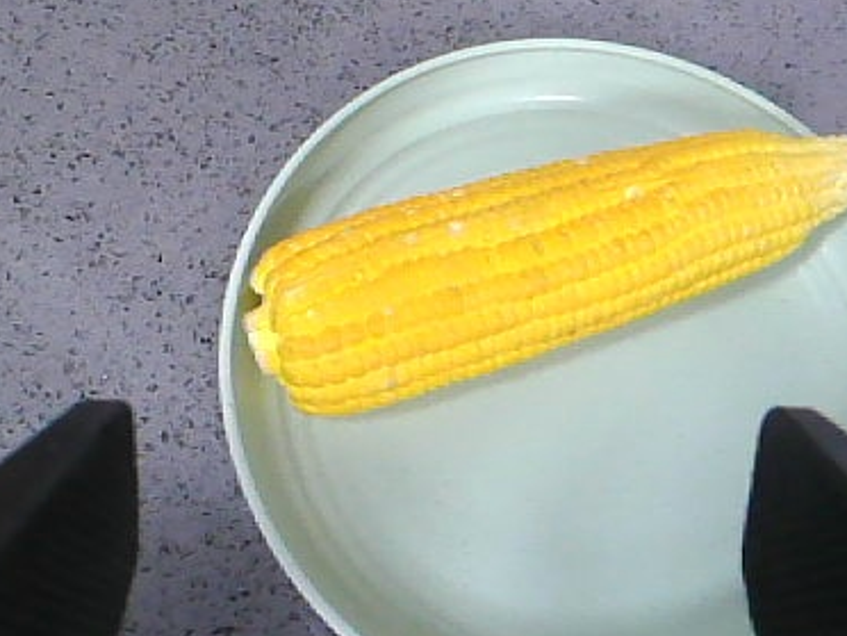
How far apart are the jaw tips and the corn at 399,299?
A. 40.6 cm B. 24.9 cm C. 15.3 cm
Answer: C.
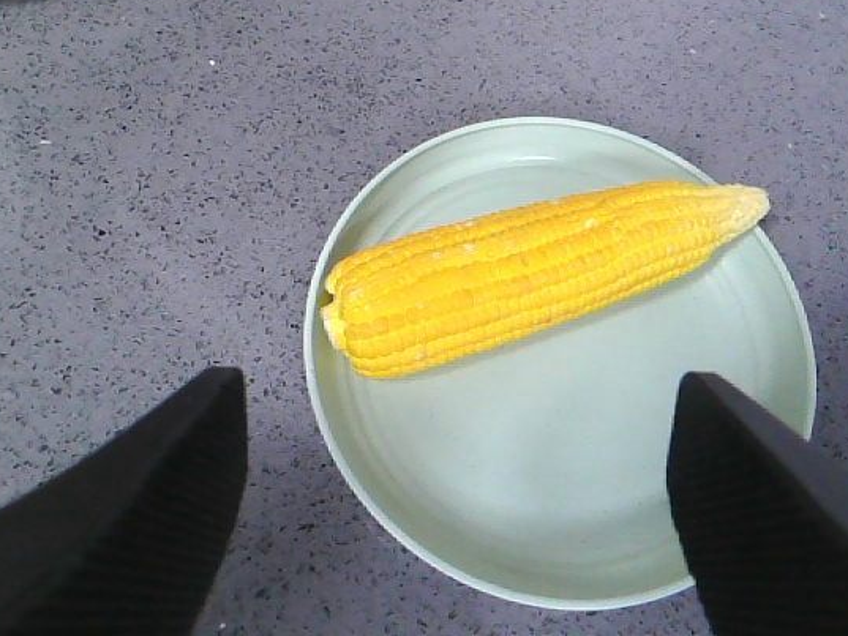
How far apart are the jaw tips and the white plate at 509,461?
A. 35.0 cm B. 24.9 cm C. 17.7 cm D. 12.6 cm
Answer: C.
